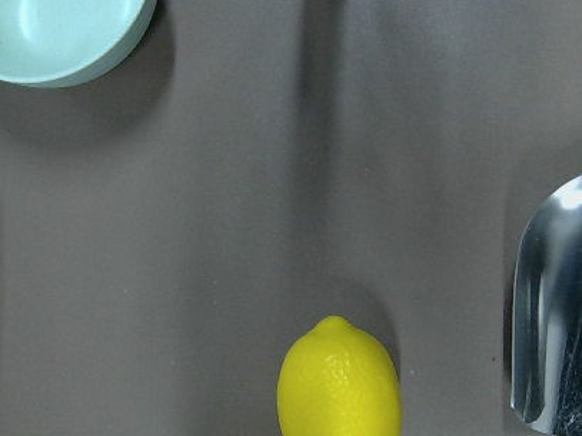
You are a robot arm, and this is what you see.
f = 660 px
> distance camera pixel (16,149)
Give it in mm. No need to be exact. Number only.
421
> distance camera pixel (321,220)
Give it in mm. No need to be exact. Number only.
390
> distance camera pixel (369,37)
Give it in mm. No need to be exact. Number only.
401
> distance camera pixel (524,273)
Give it in mm. No need to be exact. Number only.
343
> distance camera pixel (489,276)
Give it in mm. No need to be exact. Number only.
373
> distance camera pixel (501,160)
Give it in mm. No need to be exact. Number only.
381
